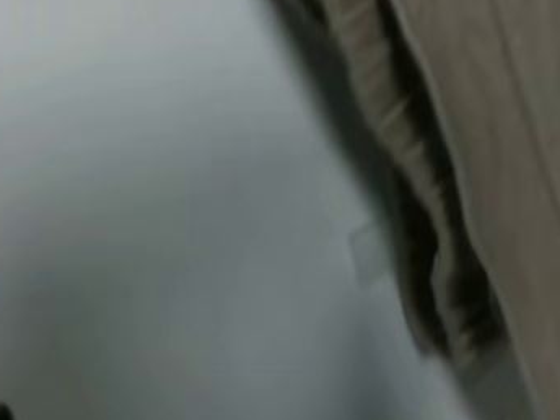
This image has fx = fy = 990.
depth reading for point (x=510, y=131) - 19.9 cm.
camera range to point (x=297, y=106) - 21.8 cm.
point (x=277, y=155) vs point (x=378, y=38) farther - Point (x=277, y=155).
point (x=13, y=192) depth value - 17.6 cm.
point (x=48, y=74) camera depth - 18.1 cm.
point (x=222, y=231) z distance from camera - 20.5 cm.
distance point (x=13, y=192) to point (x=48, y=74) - 2.2 cm.
